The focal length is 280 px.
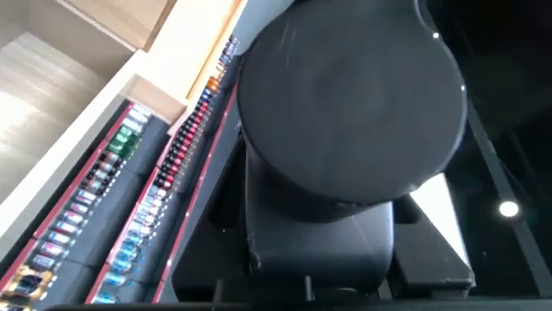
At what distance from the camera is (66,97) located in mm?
679

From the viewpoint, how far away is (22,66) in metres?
0.65

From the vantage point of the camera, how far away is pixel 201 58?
102.7cm

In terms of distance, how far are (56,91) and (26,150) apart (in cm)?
17.4

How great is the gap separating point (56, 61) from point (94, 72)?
0.273 ft

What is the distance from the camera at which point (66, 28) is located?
0.68 metres

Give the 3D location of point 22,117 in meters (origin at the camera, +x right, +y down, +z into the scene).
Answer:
(-0.545, -0.083, 0.599)

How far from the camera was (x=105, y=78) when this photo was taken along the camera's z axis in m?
0.77

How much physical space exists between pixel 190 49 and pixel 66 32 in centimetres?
39.0

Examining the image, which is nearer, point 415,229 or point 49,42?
point 415,229

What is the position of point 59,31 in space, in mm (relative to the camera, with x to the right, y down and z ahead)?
(-541, -312, 693)

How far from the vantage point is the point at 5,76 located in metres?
0.62

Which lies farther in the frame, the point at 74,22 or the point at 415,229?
the point at 74,22

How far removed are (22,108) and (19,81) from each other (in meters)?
0.07

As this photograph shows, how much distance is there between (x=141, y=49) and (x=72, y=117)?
23.3 cm

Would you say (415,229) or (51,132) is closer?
(415,229)

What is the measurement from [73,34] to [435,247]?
89.0cm

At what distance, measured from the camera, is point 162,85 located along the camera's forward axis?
81.4 cm

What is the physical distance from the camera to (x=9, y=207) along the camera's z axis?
1.381ft

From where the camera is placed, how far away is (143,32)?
686mm

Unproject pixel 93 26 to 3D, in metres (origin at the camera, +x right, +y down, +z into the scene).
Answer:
(-0.442, -0.316, 0.675)
